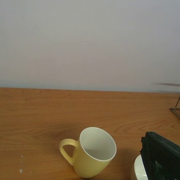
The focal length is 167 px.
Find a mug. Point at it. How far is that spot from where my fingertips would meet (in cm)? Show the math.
Where the fingertips would meet: at (68, 142), depth ≈ 9.5 cm
Mug: at (95, 152), depth ≈ 39.0 cm
Forward = object depth − fingertip depth = 39.0 − 9.5 = 29.5 cm
Right of the fingertips ≈ 6.7 cm
Down from the fingertips ≈ 13.2 cm
Total distance = √(forward² + right² + down²) = √(29.5² + 6.7² + 13.2²) = 33.0 cm
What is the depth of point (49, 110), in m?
0.529
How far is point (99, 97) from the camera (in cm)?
64.4
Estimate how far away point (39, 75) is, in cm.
58.3
